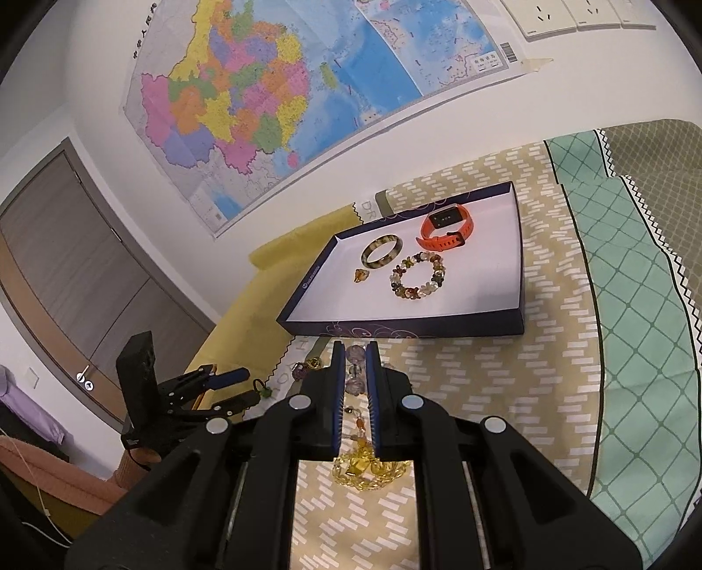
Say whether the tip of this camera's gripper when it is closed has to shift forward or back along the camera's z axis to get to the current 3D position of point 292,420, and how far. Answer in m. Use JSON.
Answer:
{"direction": "back", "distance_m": 0.059}

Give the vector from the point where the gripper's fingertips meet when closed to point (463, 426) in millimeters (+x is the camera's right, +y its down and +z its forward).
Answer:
(33, 8, -59)

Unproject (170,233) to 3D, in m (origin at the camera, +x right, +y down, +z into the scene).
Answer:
(-0.832, -0.219, 1.005)

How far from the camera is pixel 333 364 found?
0.104 metres

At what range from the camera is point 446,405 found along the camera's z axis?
171 mm

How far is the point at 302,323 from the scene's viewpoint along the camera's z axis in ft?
1.037

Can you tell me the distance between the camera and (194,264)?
43.62 inches

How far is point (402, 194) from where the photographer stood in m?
0.415

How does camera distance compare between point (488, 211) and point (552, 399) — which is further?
point (488, 211)

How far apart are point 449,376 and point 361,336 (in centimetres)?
11.1

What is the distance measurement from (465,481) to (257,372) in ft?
1.154

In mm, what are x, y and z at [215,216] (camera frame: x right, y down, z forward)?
(-427, -204, 741)

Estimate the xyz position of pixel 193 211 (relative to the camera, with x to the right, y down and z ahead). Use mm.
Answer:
(-545, -240, 779)

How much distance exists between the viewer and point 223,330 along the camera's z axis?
542mm

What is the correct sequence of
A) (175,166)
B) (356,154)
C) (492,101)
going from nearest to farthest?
1. (492,101)
2. (356,154)
3. (175,166)

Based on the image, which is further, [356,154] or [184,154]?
[184,154]

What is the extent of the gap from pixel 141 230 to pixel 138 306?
1.414 feet

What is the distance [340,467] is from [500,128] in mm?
432

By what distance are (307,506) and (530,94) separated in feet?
1.670

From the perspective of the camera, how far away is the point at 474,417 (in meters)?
0.151

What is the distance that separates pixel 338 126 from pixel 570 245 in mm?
377

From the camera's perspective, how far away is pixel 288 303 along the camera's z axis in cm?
37.1

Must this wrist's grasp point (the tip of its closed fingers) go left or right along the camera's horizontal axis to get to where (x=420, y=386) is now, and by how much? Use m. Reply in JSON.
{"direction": "right", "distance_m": 0.051}

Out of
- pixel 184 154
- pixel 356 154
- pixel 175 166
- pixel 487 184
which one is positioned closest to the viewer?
pixel 487 184

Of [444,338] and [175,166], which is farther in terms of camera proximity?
[175,166]

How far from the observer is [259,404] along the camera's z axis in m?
0.292

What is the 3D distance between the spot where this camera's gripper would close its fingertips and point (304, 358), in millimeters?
200
